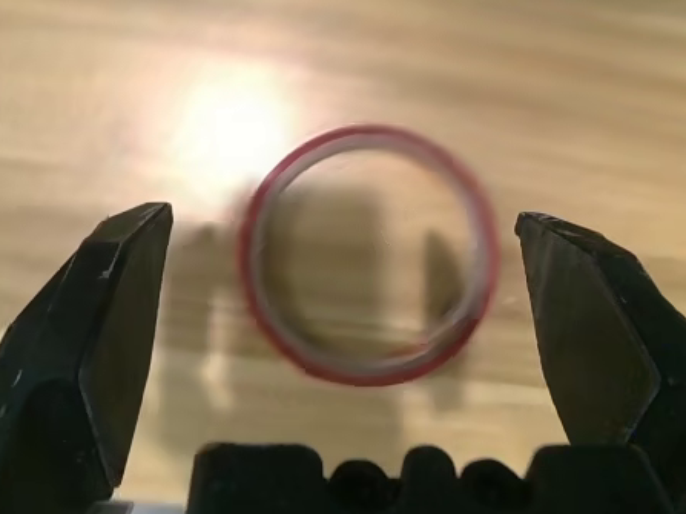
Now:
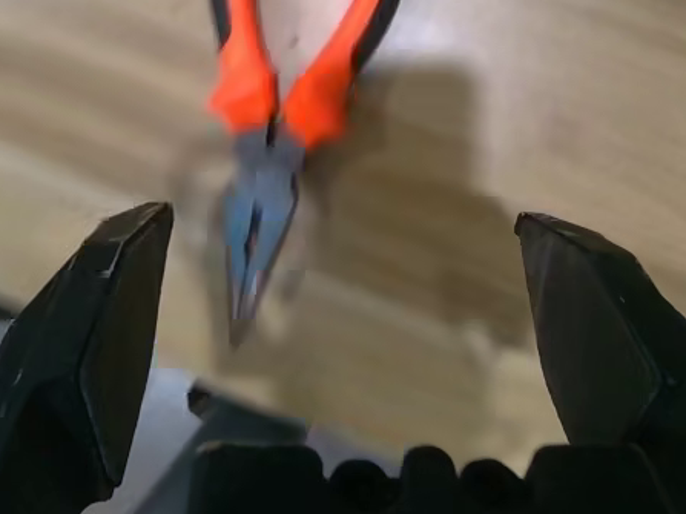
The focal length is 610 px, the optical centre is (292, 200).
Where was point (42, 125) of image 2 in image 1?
out of view
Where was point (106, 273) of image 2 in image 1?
on the gripper
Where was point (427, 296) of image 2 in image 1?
hidden
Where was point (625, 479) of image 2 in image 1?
on the gripper
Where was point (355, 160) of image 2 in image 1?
out of view
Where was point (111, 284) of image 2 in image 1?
on the gripper
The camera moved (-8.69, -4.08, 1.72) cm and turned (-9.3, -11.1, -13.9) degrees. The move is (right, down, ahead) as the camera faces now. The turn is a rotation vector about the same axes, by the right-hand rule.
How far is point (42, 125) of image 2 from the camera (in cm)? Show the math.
In image 1: out of view, so can't triangulate
Depth by eye ~ 20.5 cm
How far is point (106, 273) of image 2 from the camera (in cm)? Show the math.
In image 1: it moves with the camera, so can't triangulate
Depth by eye ~ 9.6 cm
